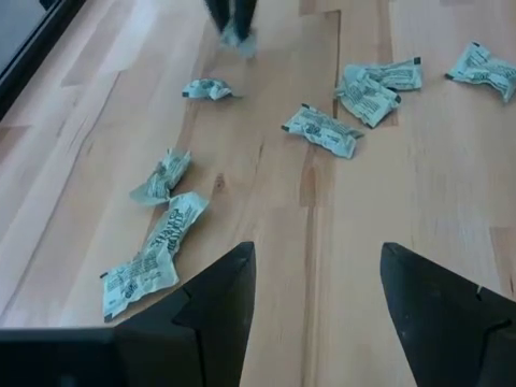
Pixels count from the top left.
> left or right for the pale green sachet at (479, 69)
right
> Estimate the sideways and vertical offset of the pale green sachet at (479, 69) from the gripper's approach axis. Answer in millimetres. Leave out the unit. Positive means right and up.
(125, 57)
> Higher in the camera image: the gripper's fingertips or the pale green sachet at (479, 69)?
the pale green sachet at (479, 69)
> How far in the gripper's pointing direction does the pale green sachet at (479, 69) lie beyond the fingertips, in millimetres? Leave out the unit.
164
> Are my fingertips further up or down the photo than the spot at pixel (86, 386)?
up
